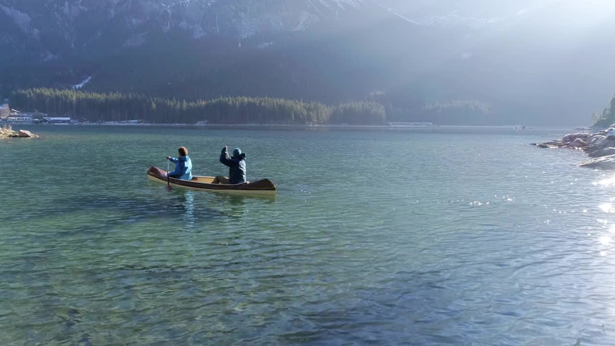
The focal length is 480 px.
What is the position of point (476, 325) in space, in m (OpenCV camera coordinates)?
(4.65, 4.20, 13.12)

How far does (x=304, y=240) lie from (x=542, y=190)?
985 inches

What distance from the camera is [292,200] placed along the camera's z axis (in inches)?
1273

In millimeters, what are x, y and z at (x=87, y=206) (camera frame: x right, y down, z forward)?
(-13431, 2036, 29047)

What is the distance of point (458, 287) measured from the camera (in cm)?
1596

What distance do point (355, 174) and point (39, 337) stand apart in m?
38.4

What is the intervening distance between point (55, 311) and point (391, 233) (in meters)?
14.9

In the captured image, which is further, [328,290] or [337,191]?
[337,191]

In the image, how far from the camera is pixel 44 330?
12422 millimetres

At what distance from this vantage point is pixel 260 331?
12.5 meters

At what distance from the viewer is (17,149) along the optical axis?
72375 millimetres

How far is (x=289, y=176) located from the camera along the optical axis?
45.2 metres

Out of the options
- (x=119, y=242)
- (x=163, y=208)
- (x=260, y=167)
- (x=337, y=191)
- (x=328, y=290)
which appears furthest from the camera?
(x=260, y=167)

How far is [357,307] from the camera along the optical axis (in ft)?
46.2

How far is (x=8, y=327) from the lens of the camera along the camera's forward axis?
497 inches

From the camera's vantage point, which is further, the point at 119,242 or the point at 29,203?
the point at 29,203

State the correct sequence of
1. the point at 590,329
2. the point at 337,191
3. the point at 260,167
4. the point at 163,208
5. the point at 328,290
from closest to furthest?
the point at 590,329
the point at 328,290
the point at 163,208
the point at 337,191
the point at 260,167

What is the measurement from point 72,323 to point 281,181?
1141 inches

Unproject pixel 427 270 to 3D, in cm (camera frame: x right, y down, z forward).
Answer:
(444, 361, 1758)

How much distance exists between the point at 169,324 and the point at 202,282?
3.14 m

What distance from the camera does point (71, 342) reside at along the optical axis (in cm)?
1178

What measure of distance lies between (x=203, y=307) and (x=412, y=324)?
598 centimetres
